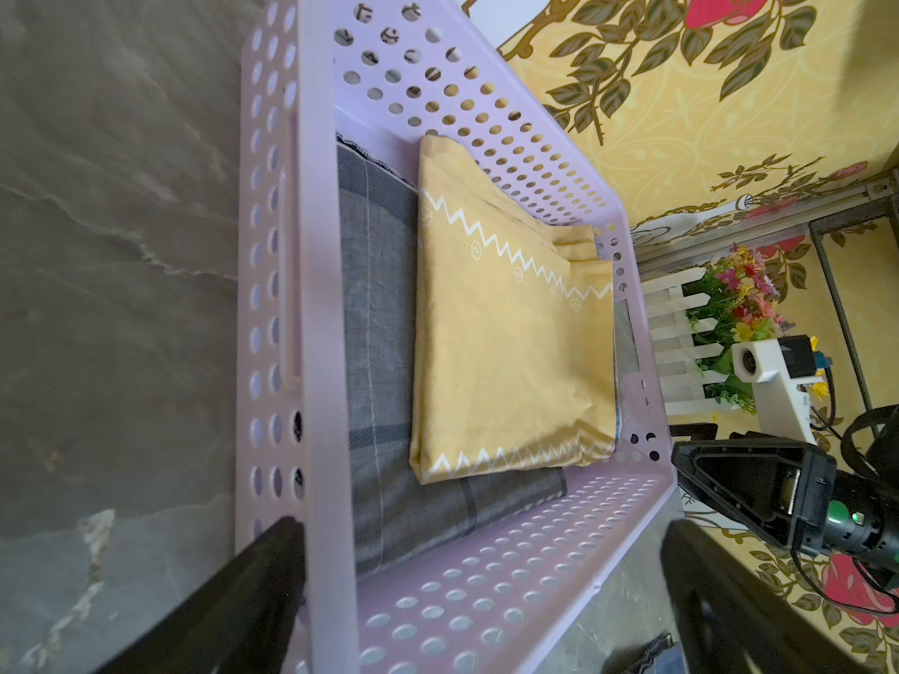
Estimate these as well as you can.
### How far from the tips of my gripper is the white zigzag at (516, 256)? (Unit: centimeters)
Approximately 22.5 centimeters

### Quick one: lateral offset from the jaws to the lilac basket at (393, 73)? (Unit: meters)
Left: 0.047 meters

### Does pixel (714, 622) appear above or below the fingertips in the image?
Below

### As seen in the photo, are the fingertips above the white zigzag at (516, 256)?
Nope

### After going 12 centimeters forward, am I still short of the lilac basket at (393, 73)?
Yep

